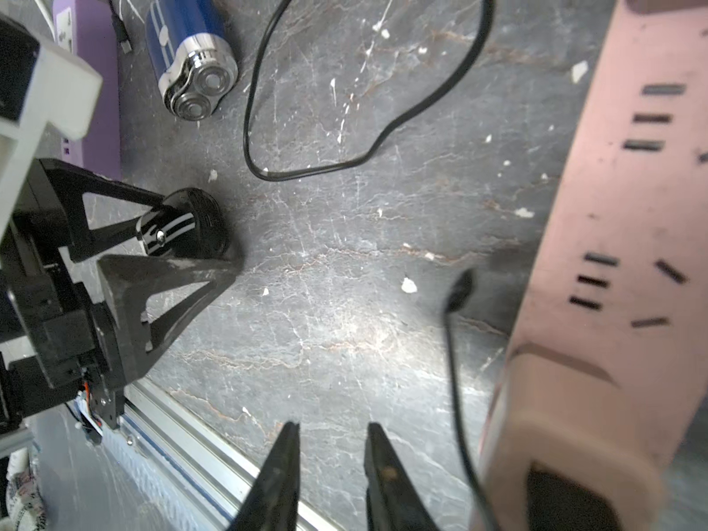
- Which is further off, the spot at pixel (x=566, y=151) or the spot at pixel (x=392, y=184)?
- the spot at pixel (x=392, y=184)
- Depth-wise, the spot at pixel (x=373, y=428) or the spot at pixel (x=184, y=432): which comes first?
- the spot at pixel (x=373, y=428)
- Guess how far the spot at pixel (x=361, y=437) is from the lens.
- 17 centimeters
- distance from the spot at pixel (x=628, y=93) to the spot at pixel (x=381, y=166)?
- 9 centimeters
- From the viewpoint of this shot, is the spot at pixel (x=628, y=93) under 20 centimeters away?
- yes
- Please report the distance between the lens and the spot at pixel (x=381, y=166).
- 15 centimeters
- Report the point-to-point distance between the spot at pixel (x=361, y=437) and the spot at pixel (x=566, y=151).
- 16 centimeters
